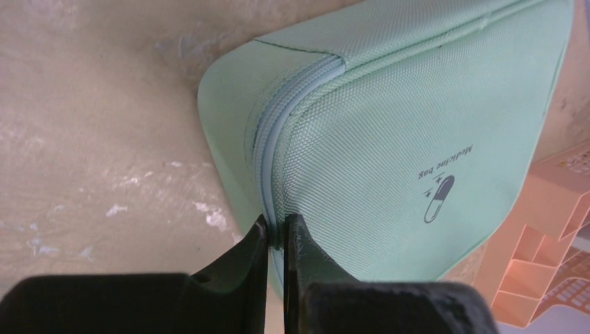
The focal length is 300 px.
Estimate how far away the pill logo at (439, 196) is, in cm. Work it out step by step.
True span ≈ 3.5 cm
Opposite edges: (426, 223), (451, 175)
Span in the image = √((451 - 426)² + (223 - 175)²) = 54 px
Depth = focal length × true span / span in the image = 300 × 3.5 / 54 = 19.4 cm
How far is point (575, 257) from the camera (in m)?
0.694
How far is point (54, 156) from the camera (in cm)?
17.7
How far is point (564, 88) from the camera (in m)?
0.448
